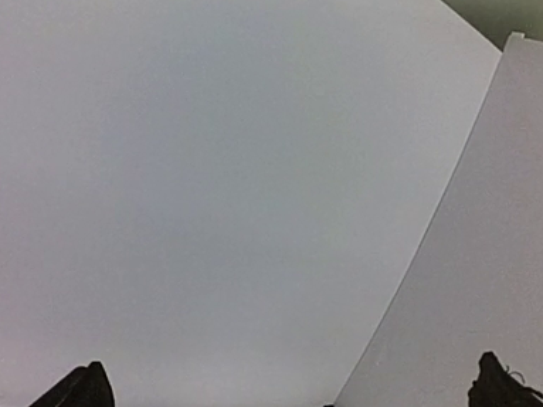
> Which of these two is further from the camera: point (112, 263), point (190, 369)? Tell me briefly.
Point (190, 369) lies farther out.
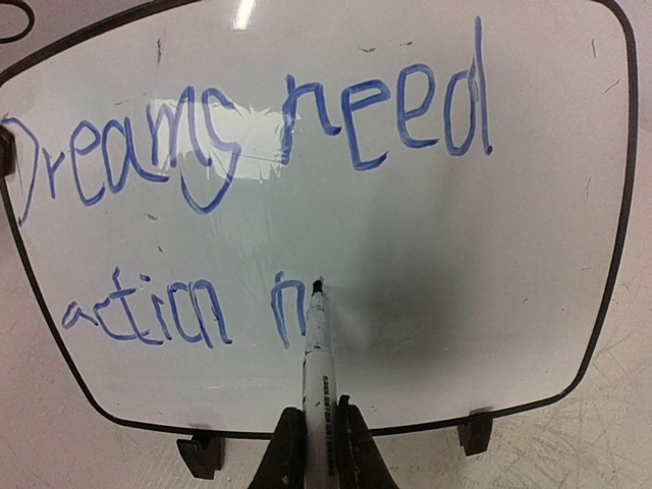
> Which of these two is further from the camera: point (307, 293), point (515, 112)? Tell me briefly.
Point (307, 293) lies farther out.
